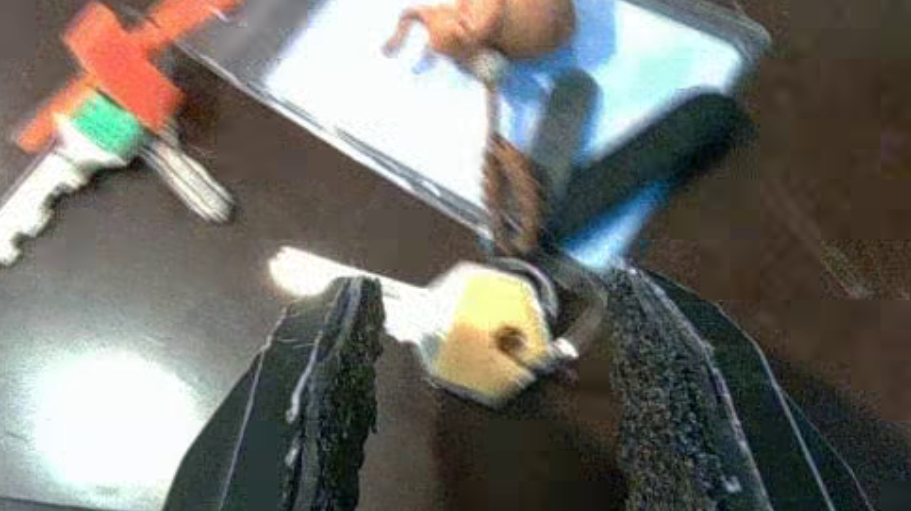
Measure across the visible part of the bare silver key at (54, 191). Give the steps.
True size ≈ 3.2 cm
Endpoints: (2, 265), (91, 141)
Size in pixels = √((91 − 2)² + (265 − 141)²) = 153 px
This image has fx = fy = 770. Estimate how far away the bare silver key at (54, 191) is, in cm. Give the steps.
Depth = focal length × true size ÷ size in pixels = 770 × 3.2 ÷ 153 = 16.1 cm
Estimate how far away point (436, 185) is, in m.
0.141
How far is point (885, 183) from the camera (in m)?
0.125
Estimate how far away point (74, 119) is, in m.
0.152
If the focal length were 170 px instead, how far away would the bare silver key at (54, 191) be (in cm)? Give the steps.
Depth = focal length × true size ÷ size in pixels = 170 × 3.2 ÷ 153 = 3.6 cm
